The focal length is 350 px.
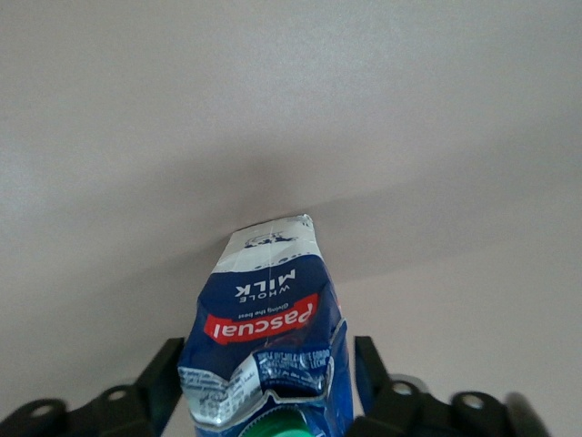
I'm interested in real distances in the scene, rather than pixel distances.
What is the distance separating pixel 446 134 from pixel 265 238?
0.181 metres

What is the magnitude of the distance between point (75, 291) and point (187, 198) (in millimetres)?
144

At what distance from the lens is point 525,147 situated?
1.018 ft

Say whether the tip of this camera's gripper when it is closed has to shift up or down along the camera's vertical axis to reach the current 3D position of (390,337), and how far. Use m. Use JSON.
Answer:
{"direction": "down", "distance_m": 0.061}

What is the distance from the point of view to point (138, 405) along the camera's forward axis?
0.104m

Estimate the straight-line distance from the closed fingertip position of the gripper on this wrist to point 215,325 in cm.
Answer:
2.9

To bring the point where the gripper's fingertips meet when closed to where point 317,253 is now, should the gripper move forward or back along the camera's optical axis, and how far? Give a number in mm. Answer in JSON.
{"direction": "forward", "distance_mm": 77}

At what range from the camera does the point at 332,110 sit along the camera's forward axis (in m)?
0.294

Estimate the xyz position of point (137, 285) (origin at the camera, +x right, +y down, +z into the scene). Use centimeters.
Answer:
(-14.7, 6.2, 33.1)

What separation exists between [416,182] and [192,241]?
20.9cm

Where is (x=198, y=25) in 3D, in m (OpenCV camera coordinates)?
(-0.074, -0.151, 0.271)

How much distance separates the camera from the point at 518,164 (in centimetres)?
31.4

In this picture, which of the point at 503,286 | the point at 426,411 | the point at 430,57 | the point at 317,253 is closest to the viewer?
the point at 426,411

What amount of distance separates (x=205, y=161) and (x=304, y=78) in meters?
0.108

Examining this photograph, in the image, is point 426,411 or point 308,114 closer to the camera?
point 426,411

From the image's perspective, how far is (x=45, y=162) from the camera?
295 millimetres

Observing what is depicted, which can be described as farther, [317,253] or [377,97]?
[377,97]

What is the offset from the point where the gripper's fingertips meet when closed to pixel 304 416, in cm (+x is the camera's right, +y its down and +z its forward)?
(1.5, 2.1, -2.1)

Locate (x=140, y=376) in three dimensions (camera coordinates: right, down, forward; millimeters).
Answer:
(-52, 53, 119)

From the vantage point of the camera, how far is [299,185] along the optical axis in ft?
1.020

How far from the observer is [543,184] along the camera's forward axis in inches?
12.62

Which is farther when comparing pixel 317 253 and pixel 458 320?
pixel 458 320

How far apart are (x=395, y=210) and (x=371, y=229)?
28 mm

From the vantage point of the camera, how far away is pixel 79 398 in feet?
1.194

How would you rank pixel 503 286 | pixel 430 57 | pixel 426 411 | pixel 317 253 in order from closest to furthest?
pixel 426 411 < pixel 317 253 < pixel 430 57 < pixel 503 286

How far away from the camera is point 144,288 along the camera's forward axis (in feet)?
1.089

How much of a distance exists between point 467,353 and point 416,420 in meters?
0.322
